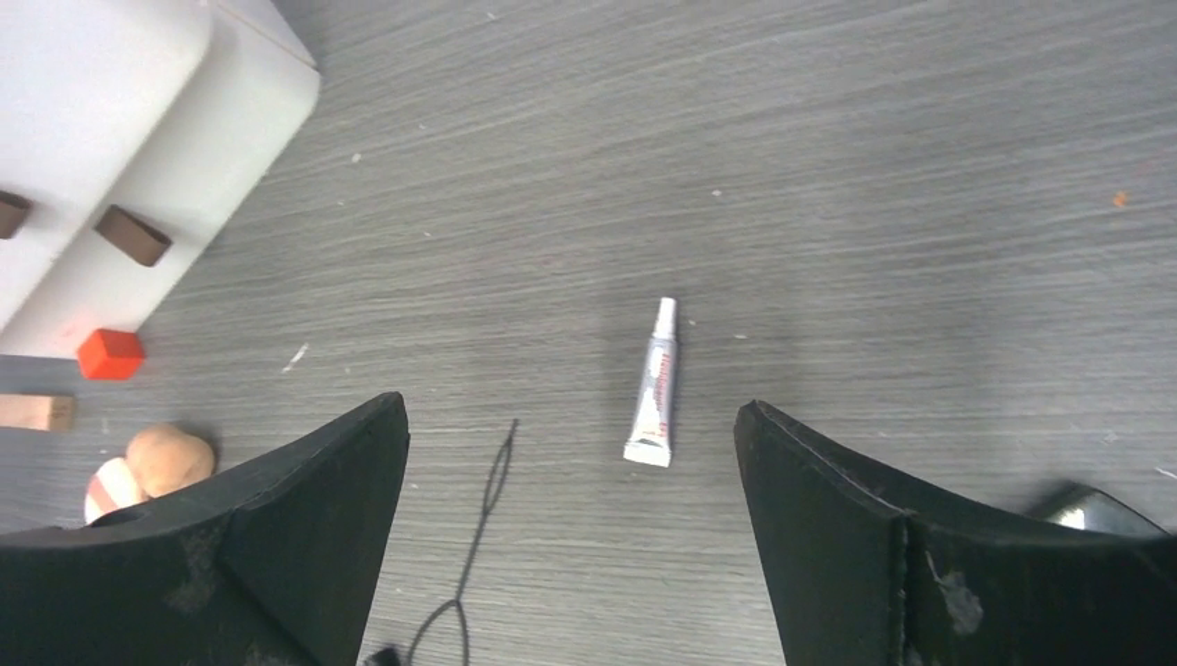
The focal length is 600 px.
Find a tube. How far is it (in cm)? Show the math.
Position in the image: (653, 385)
Endpoints: (645, 464), (675, 299)
Apparent size = √((675 − 645)² + (464 − 299)²) = 168 px
True size ≈ 7.3 cm
Depth = focal length × true size / apparent size = 600 × 7.3 / 168 = 26.1 cm
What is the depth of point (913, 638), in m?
0.071
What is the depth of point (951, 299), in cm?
22.1
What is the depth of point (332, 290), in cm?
34.6
